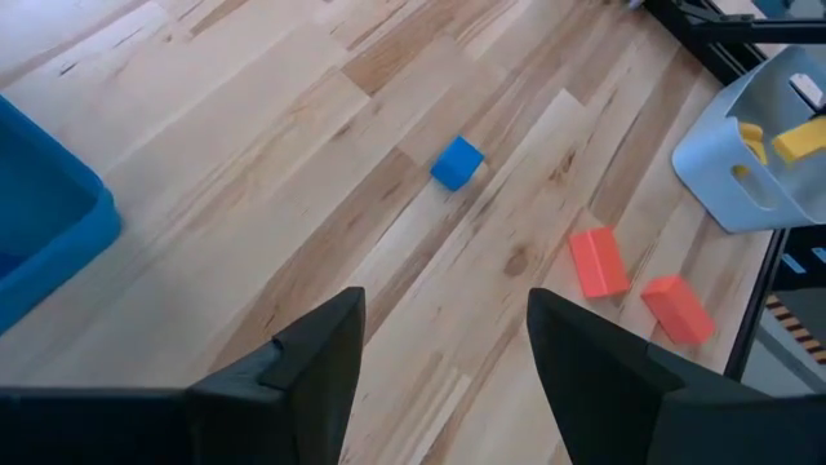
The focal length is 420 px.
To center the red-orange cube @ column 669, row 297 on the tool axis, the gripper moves 23 cm to the right and 13 cm down.
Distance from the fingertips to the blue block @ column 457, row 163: 26 cm.
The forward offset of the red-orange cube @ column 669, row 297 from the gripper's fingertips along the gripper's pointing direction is 25 cm.
